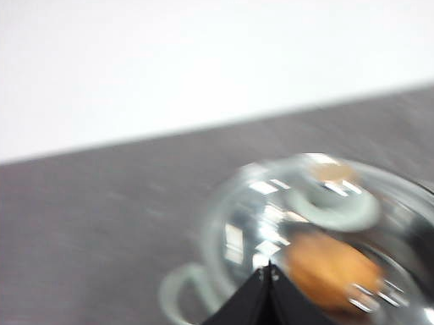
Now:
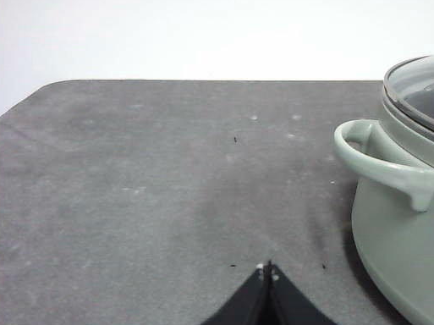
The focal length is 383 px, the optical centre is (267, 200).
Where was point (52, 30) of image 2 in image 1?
out of view
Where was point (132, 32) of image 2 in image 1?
out of view
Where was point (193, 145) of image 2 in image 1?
[57, 248]
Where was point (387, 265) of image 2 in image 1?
out of view
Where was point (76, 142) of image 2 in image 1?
out of view
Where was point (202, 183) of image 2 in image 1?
[71, 294]
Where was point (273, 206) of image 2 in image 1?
[140, 303]
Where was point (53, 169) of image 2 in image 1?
out of view
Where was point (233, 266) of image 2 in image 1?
out of view
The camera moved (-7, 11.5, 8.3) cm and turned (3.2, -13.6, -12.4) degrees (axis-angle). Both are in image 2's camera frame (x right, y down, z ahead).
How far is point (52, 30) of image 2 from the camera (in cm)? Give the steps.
In image 1: out of view, so can't triangulate
Depth by eye ≈ 65.8 cm
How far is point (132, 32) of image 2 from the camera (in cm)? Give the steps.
In image 1: out of view, so can't triangulate
Depth by eye ≈ 67.3 cm
